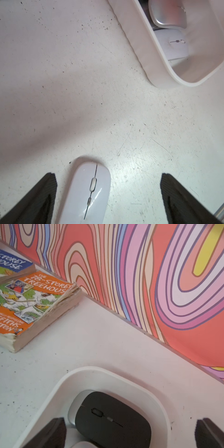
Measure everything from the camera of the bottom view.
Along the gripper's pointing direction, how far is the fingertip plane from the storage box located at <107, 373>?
approximately 12.6 cm
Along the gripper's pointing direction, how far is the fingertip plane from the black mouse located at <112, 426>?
approximately 7.2 cm
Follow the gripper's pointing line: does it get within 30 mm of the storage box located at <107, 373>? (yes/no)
no
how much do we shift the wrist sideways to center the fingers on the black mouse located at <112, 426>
2.9 cm to the left
